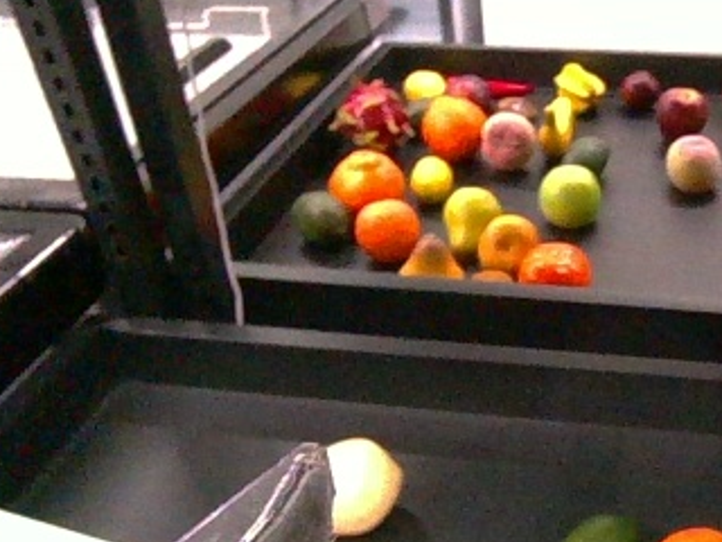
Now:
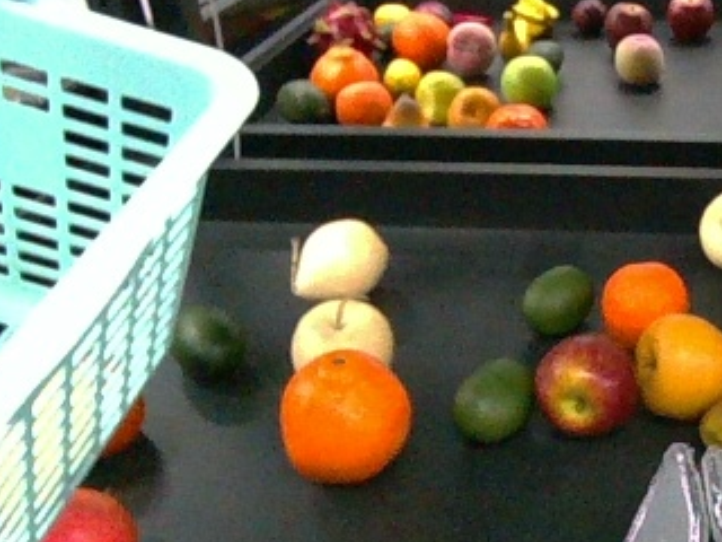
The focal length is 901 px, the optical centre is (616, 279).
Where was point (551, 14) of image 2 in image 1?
[597, 90]
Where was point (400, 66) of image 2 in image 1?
[429, 167]
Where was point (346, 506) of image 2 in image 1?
out of view
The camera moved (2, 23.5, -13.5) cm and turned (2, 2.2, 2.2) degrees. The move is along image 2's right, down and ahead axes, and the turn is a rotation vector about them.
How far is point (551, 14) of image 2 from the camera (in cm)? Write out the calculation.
Same point in image 1: (597, 90)
Lens distortion: small
With the camera's turn undone = (597, 90) rotated by (-2, -2.2, -2.2) degrees = (556, 124)
Shift in y = 124 − 14 = 110 px
Pixels from centre = 124 − 279 = -155 px
Depth = (focal length × move down − pixels from centre × move ahead) ÷ shift = (901 × 23.5 − (-155) × (-13.5)) ÷ 110 = (21173.5 − 2092.5) ÷ 110 = 19081 ÷ 110 = 173.5 cm
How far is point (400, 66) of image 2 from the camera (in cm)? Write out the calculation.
Same point in image 1: (429, 167)
Lens distortion: small
With the camera's turn undone = (429, 167) rotated by (-2, -2.2, -2.2) degrees = (390, 206)
Shift in y = 206 − 66 = 140 px
Pixels from centre = 206 − 279 = -73 px
Depth = (focal length × move down − pixels from centre × move ahead) ÷ shift = (901 × 23.5 − (-73) × (-13.5)) ÷ 140 = (21173.5 − 985.5) ÷ 140 = 20188 ÷ 140 = 144.2 cm
